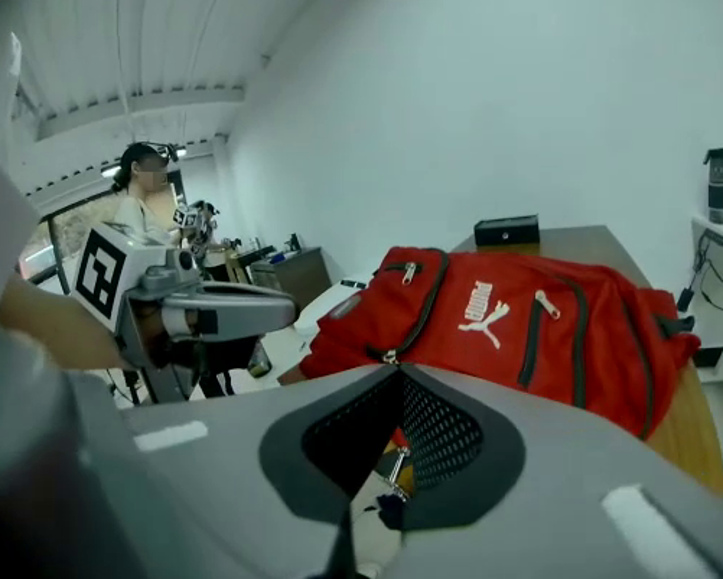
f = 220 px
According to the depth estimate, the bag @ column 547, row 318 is 0.7 feet from the camera.
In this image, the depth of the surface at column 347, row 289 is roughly 4.8 feet.
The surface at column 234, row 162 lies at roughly 9.8 feet from the camera.
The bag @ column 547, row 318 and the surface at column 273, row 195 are 8.9 feet apart.
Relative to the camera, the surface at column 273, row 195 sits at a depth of 7.7 feet.
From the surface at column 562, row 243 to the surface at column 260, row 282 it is 8.3 feet.
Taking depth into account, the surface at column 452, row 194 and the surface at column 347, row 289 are 2.9 feet apart.
